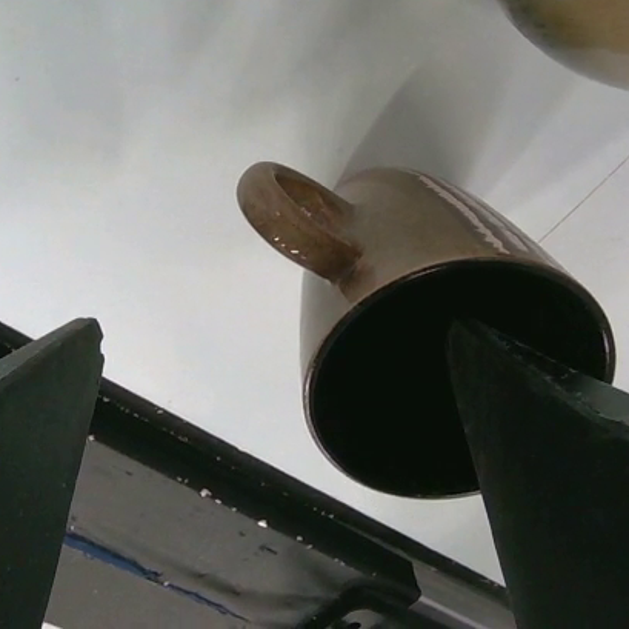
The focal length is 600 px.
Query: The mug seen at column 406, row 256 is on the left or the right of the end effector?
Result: Should be right.
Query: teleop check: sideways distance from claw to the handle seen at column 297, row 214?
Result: Just about 5 mm right.
